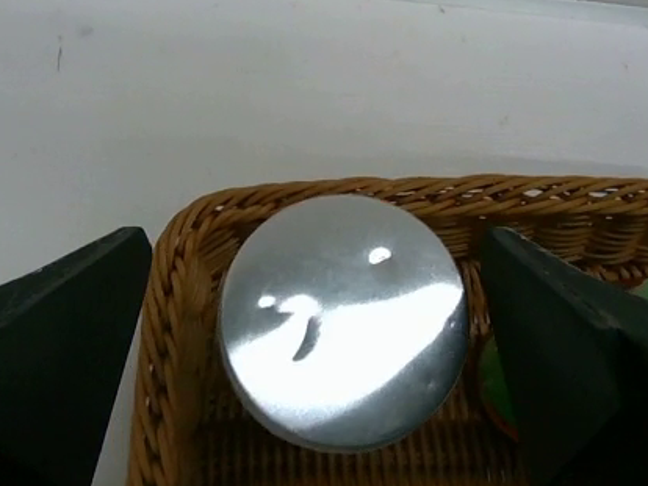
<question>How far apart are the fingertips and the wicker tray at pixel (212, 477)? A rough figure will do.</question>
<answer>roughly 157mm</answer>
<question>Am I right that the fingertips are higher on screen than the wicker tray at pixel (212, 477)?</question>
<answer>yes</answer>
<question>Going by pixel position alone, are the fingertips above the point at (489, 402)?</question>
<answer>yes</answer>
